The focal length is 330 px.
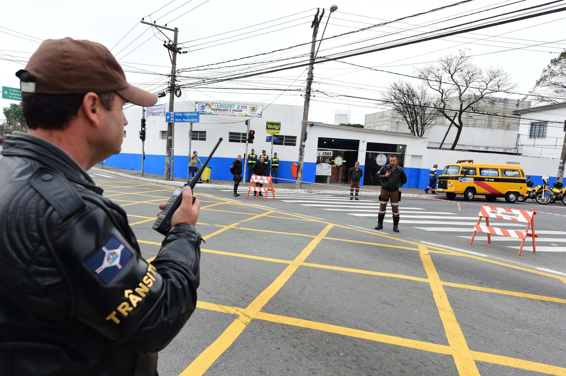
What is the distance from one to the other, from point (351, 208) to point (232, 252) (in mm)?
7842

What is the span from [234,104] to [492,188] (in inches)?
643

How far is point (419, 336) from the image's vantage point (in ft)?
11.0

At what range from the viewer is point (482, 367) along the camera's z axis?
2914 mm

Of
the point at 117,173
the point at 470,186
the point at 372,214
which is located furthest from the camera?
the point at 117,173

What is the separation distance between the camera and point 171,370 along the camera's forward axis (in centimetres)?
265

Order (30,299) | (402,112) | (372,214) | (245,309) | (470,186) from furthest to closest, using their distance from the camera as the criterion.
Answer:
(402,112) > (470,186) > (372,214) > (245,309) > (30,299)

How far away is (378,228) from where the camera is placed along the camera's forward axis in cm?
892

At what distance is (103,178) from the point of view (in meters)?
20.5

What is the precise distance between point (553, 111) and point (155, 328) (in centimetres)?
4763

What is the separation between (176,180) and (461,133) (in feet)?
121

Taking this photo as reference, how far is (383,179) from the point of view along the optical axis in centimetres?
887

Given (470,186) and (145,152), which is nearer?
(470,186)

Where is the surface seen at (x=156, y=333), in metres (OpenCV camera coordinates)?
(-0.39, 0.46, 1.03)

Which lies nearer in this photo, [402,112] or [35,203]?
[35,203]

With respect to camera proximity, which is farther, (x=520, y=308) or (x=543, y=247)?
(x=543, y=247)

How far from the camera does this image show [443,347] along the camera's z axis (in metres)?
3.18

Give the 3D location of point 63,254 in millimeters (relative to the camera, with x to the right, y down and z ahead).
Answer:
(-576, 173, 864)

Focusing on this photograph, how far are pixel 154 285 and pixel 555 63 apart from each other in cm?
3802

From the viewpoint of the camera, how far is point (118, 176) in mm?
23344

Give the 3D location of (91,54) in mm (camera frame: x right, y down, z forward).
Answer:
(-612, -426, 1054)

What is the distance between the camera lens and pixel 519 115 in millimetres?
38438

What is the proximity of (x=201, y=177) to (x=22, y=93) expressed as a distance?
21.9 metres
